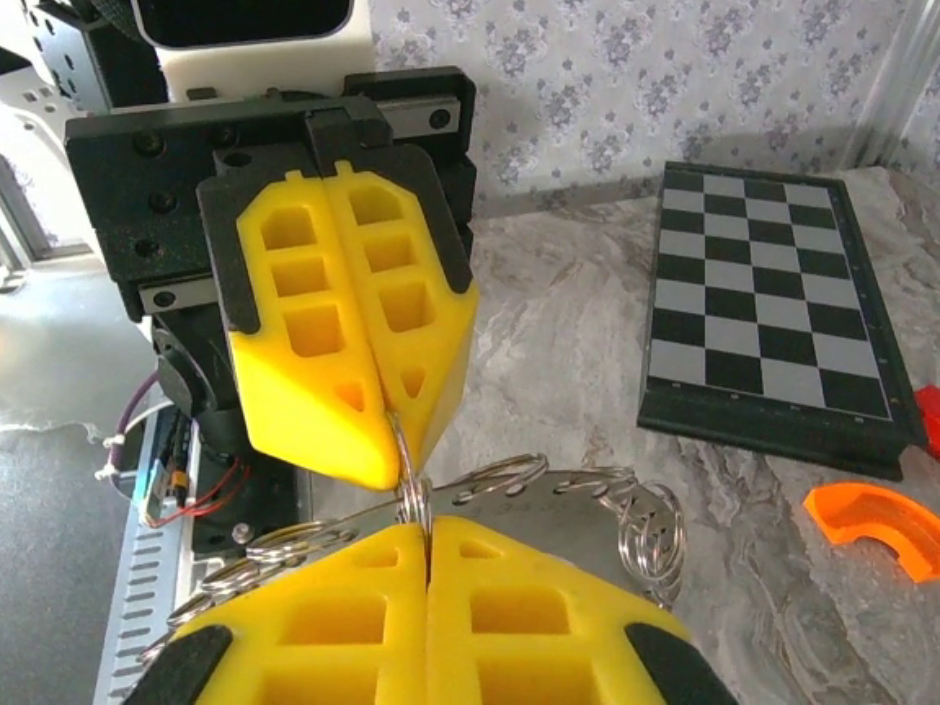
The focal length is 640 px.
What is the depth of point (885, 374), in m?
0.459
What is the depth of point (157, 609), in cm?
39.8
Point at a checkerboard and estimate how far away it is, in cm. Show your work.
Pixel: (774, 354)
Opposite edges: (652, 307), (890, 331)
Apparent size = √((890 − 652)² + (331 − 307)²) = 239 px
Actual size ≈ 18.1 cm
Depth = focal length × actual size / apparent size = 640 × 18.1 / 239 = 48.5 cm
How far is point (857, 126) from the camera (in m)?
0.795
